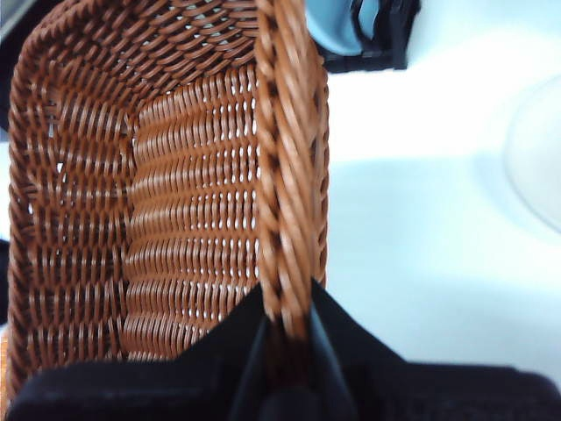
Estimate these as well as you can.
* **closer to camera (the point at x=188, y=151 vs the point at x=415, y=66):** point at x=188, y=151
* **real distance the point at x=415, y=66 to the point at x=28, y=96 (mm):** 408
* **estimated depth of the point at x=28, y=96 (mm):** 234
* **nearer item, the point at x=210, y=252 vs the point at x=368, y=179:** point at x=210, y=252
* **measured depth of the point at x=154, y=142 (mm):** 258
